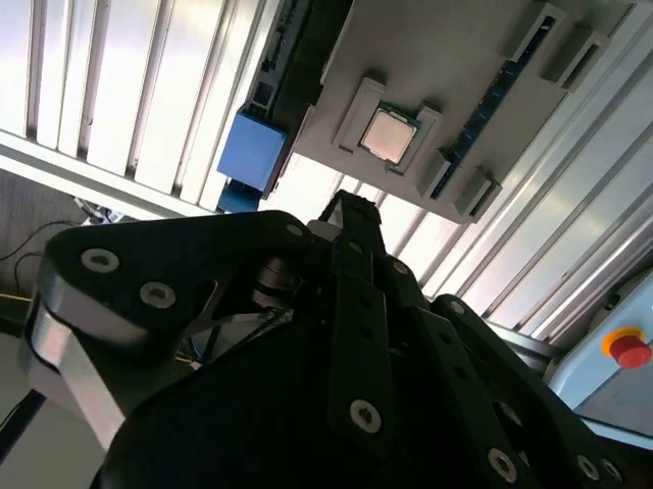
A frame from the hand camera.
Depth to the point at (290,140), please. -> 6.3 inches
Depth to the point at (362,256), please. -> 4.8 inches
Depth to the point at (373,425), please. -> 2.5 inches
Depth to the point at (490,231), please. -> 14.1 inches
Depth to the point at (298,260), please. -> 4.3 inches
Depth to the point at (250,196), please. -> 6.7 inches
